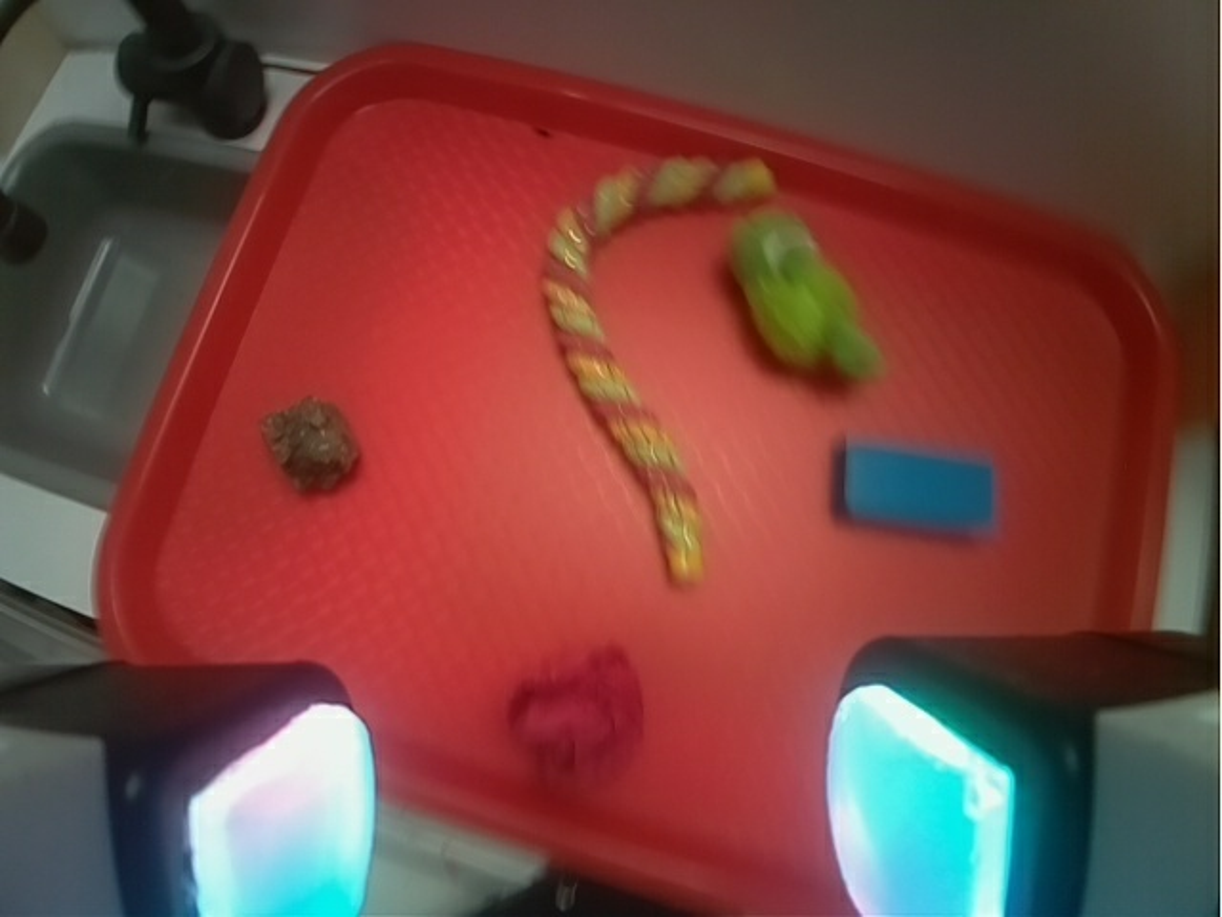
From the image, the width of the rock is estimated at 3 cm.
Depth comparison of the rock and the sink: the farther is the sink.
